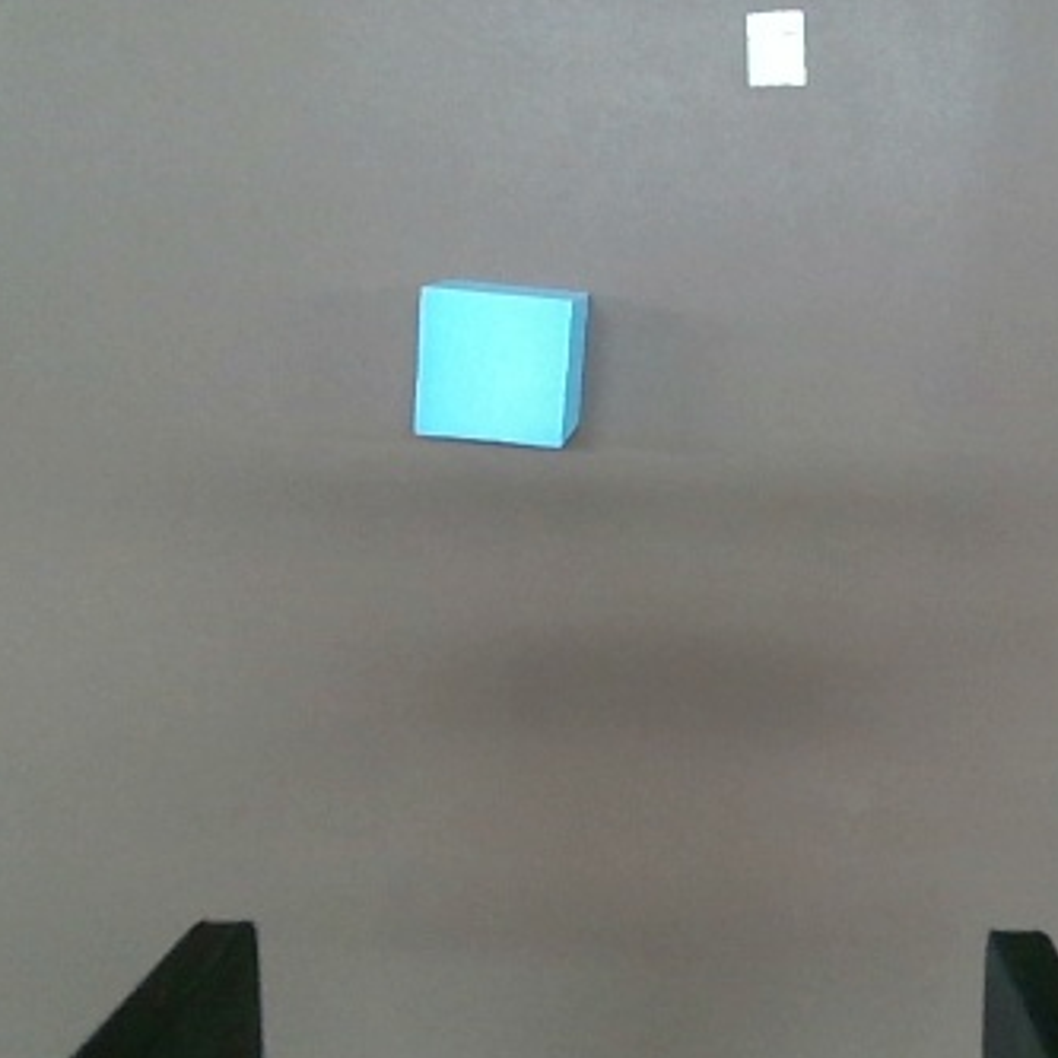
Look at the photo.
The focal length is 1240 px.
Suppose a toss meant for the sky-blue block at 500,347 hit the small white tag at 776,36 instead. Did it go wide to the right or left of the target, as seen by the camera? Right.
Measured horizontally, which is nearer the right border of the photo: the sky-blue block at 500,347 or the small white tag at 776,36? The small white tag.
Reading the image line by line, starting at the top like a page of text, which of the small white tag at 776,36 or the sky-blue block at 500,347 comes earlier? The small white tag.
